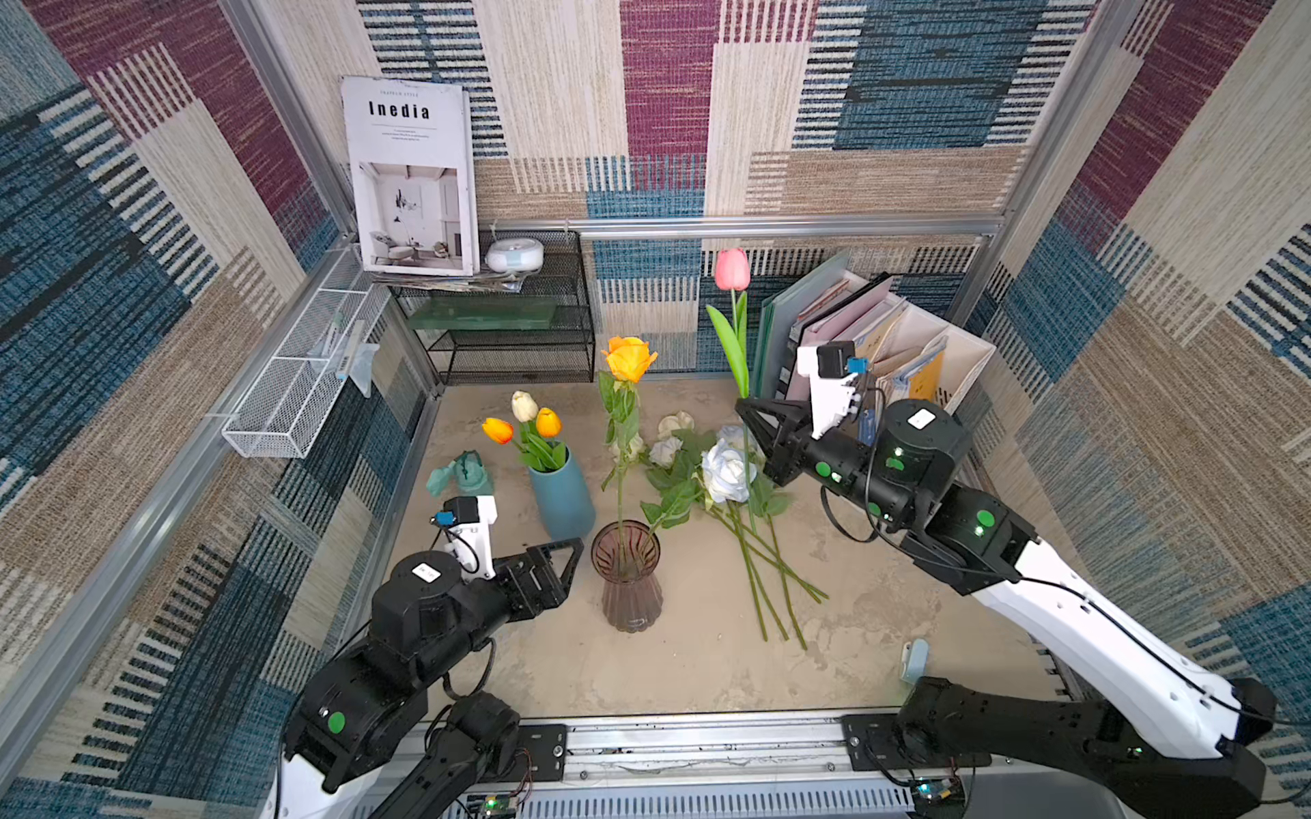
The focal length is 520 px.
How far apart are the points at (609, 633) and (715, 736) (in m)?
0.221
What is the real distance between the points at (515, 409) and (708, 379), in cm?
62.1
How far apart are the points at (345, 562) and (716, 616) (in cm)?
66.1
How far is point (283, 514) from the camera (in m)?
0.774
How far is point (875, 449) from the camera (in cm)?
44.6
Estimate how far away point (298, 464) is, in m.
0.811
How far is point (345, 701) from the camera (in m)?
0.415
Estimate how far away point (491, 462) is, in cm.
107.7
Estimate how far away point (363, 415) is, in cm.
99.1
